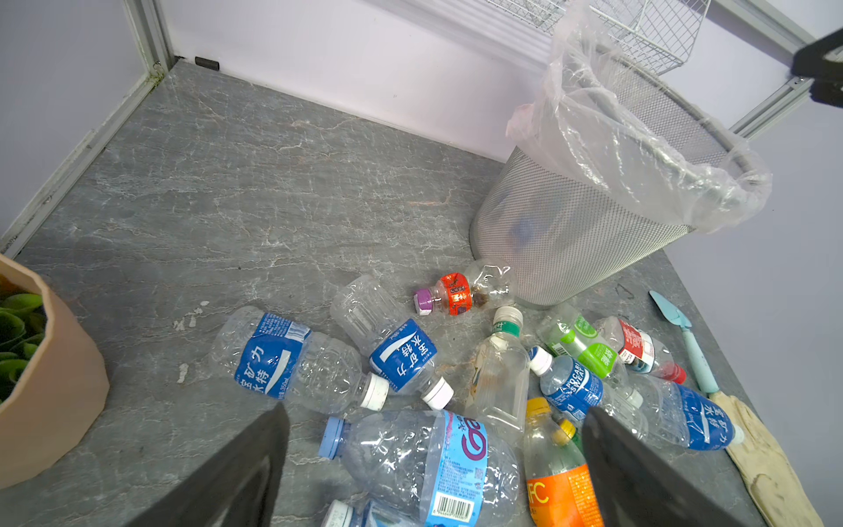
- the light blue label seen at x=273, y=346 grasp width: 0.046 m
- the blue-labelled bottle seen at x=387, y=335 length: 0.165 m
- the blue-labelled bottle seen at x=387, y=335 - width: 0.066 m
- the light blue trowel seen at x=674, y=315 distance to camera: 0.599 m
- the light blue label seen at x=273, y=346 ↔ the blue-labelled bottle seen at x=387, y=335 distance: 0.113 m
